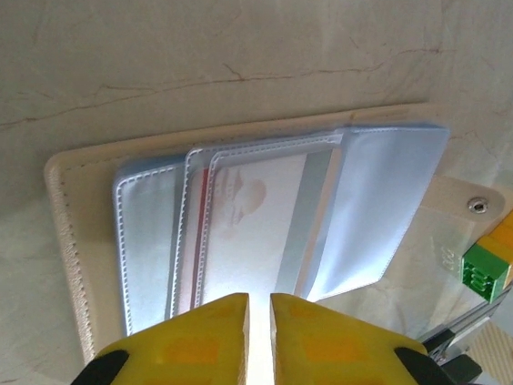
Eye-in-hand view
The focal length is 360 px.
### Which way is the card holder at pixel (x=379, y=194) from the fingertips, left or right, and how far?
5.7 cm right

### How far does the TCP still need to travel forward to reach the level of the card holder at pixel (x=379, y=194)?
about 7.8 cm

